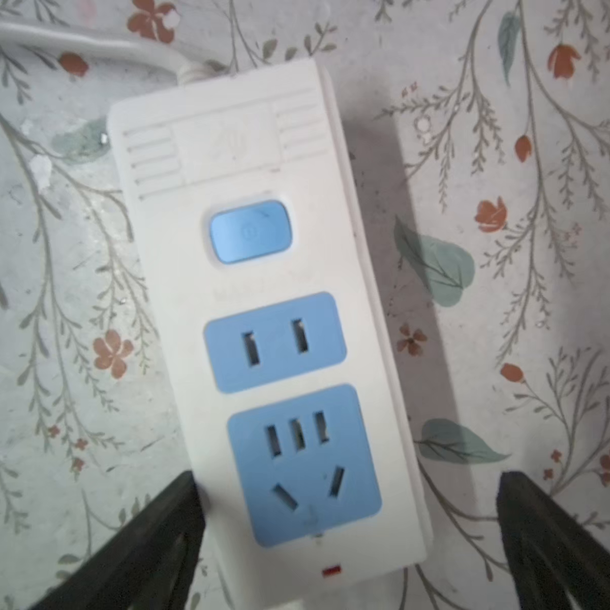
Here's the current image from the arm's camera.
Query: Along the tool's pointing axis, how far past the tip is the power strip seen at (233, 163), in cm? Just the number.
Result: 2.7
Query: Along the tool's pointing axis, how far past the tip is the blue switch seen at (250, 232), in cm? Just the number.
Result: 2.0
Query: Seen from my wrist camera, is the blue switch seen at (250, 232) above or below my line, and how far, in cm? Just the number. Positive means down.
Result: -6.4
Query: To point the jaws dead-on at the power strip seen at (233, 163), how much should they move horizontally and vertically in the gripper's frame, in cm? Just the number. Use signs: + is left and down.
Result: (3.1, -7.8)
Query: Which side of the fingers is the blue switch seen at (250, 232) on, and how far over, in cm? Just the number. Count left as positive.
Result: 2.7
